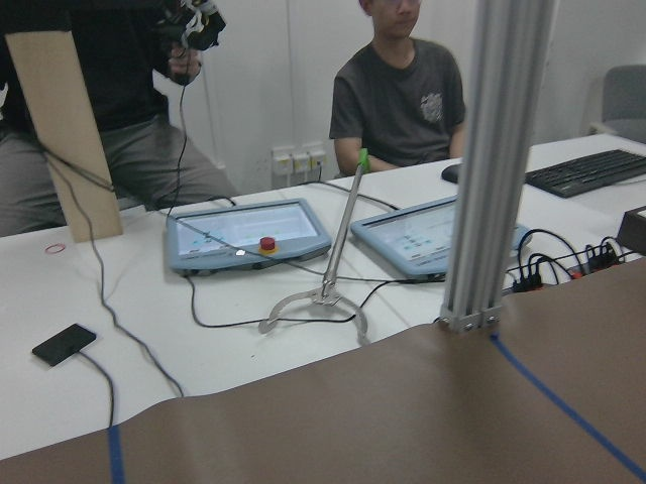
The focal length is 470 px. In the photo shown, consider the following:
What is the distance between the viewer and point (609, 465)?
1.292ft

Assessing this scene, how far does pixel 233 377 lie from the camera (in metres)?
0.628

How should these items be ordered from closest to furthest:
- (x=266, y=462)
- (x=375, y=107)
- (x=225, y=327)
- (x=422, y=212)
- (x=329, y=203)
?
(x=266, y=462) < (x=225, y=327) < (x=422, y=212) < (x=329, y=203) < (x=375, y=107)

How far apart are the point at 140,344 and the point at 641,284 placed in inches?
27.53

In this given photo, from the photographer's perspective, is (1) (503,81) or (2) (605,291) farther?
(2) (605,291)

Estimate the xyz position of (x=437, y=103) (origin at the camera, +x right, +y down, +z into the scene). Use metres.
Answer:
(0.392, -0.482, 1.602)

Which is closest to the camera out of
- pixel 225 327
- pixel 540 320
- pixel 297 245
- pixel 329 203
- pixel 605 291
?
pixel 540 320

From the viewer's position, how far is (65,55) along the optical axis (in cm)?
77.9

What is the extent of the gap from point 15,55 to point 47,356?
0.484m

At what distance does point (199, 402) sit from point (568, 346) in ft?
1.313

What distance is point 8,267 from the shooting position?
0.850 meters

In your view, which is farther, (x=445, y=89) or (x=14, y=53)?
(x=445, y=89)

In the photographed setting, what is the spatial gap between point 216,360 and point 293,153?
189.0 centimetres

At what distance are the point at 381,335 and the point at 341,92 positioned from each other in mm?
1081

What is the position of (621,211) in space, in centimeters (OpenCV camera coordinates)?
(67.6, -7.5, 106.0)

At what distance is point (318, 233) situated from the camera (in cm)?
91.0

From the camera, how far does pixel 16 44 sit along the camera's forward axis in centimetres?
74.3

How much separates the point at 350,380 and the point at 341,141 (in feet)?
3.945

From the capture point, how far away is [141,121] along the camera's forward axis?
3.953ft

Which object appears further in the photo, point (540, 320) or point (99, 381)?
point (99, 381)

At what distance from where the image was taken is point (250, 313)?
2.442 ft

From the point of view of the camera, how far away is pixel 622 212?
1.054m

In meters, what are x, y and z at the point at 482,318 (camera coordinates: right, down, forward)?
(0.184, 0.086, 0.540)
